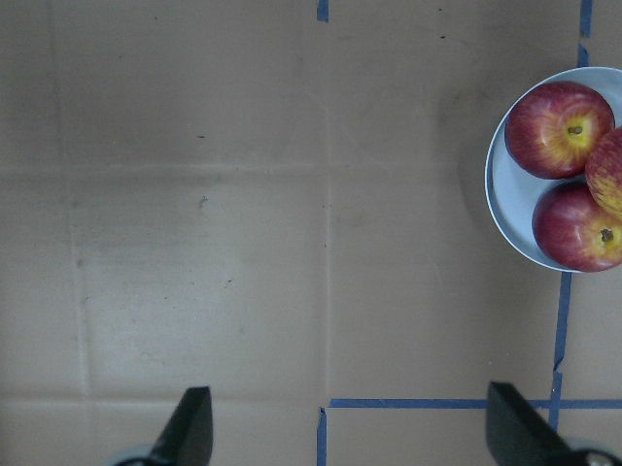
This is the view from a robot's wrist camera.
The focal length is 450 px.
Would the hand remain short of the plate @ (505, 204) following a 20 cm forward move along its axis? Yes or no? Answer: yes
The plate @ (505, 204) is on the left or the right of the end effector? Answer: Confirmed: right.
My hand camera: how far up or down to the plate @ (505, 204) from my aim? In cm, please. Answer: Move 5.9 cm up.
